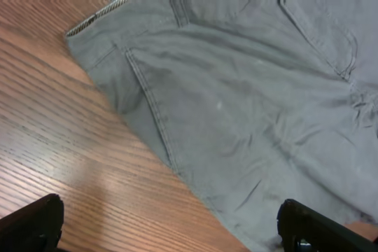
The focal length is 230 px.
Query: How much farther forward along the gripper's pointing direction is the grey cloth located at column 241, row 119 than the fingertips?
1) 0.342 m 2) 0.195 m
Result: 2
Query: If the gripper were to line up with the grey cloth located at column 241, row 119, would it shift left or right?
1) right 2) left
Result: 1
